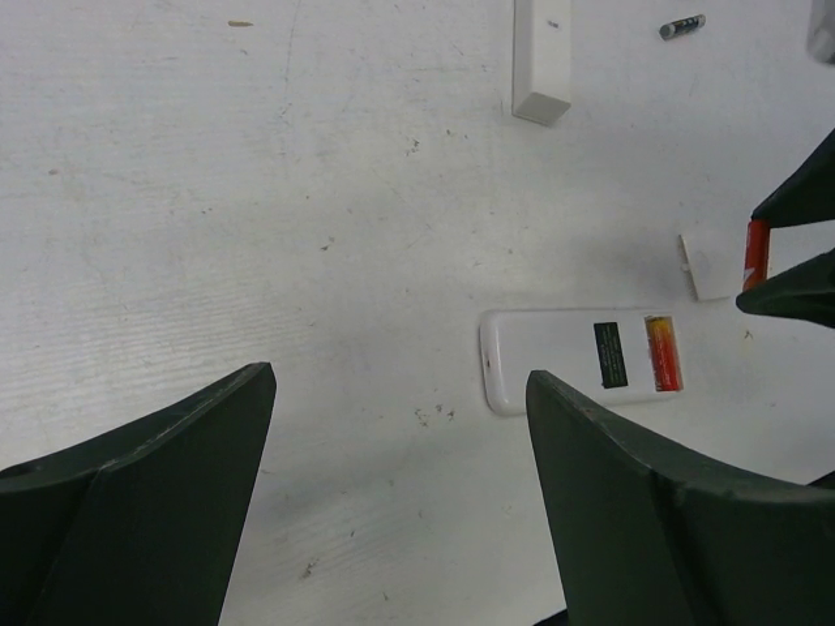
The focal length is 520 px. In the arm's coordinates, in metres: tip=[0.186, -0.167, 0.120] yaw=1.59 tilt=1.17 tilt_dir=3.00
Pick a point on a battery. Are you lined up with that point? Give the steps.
Battery: at (688, 25)
Going straight down, the gripper lands at: (328, 406)
Error right in the picture ≈ 0.258 m
Error up in the picture ≈ 0.295 m
Picture right, in the arm's axes = (cos(yaw), sin(yaw)) = (cos(1.59), sin(1.59)) = (-0.019, 1.000)
Picture up, in the arm's axes = (-sin(yaw), cos(yaw)) = (-1.000, -0.019)
Move = error right * picture right + error up * picture up = 0.258 * (-0.019, 1.000) + 0.295 * (-1.000, -0.019) = (-0.300, 0.252) m
Goal = tip + move = (0.186, -0.167) + (-0.300, 0.252) = (-0.114, 0.085) m
Distance to move = sqrt((-0.300)^2 + 0.252^2) = 0.392 m
Lined up (within 0.02 m)? 0.392 >= 0.02, so no
